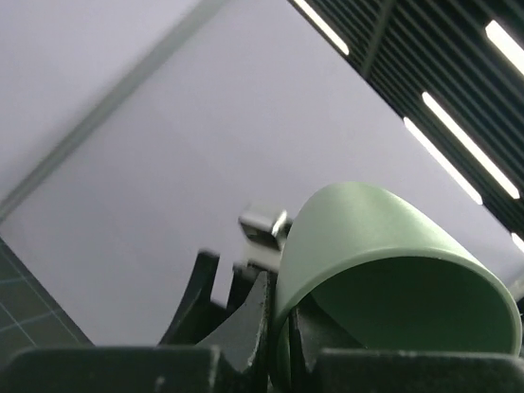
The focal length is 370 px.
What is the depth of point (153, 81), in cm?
94.3
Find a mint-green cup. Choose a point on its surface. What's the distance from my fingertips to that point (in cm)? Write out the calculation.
Where the fingertips would meet: at (278, 275), depth ≈ 14.9 cm
Mint-green cup: at (394, 279), depth ≈ 17.3 cm
Forward = object depth − fingertip depth = 17.3 − 14.9 = 2.4 cm
Right of the fingertips ≈ 5.3 cm
Down from the fingertips ≈ 0.5 cm
Distance = √(forward² + right² + down²) = √(2.4² + 5.3² + 0.5²) = 5.8 cm
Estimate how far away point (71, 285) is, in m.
0.97
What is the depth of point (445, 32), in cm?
235.2
